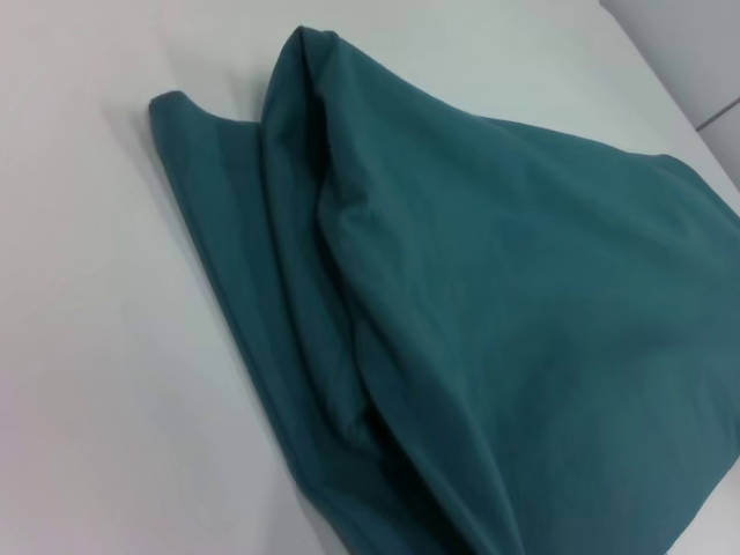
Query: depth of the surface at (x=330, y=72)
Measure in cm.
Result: around 28.4 cm
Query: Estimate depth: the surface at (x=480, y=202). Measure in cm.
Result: around 36.1 cm
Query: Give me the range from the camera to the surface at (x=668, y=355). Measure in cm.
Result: around 39.0 cm
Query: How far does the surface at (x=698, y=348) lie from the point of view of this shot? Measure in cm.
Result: around 41.6 cm
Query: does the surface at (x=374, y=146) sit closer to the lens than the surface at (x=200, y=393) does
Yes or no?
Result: no
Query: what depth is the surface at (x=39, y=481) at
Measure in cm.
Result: around 17.1 cm
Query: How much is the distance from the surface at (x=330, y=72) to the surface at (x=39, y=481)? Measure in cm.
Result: around 18.5 cm
